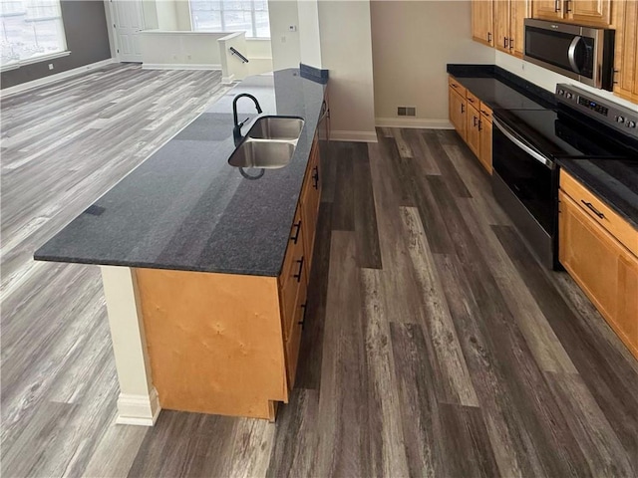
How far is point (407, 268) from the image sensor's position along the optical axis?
3596mm

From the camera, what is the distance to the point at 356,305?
125 inches

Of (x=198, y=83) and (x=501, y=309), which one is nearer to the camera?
(x=501, y=309)

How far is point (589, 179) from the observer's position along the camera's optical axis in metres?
2.76

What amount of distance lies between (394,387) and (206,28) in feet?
48.2

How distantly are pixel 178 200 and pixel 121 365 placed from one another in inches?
28.5

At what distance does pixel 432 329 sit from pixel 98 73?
12.3 meters

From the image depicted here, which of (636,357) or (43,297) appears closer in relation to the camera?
(636,357)

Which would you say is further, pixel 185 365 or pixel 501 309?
pixel 501 309

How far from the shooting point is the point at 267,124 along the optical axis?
12.9 ft

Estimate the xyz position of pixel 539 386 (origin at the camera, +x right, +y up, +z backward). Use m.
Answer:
(0.96, -0.64, -2.45)

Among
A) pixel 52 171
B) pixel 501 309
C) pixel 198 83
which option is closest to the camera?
pixel 501 309

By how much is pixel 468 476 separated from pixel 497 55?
17.8ft

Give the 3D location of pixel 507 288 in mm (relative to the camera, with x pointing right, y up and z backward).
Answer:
(1098, -287, -3285)

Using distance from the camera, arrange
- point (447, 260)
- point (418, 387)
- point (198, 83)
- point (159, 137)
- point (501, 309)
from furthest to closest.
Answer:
point (198, 83)
point (159, 137)
point (447, 260)
point (501, 309)
point (418, 387)

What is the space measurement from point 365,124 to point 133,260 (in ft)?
16.2

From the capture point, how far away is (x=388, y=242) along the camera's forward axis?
3.98 meters

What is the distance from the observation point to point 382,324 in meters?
2.99

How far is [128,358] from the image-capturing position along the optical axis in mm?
2260

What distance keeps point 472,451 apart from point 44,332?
227 centimetres

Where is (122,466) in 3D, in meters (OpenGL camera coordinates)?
(-0.74, -0.85, -2.12)

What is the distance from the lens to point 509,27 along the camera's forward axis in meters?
4.82

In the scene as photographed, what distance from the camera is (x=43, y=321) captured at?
3.15 m
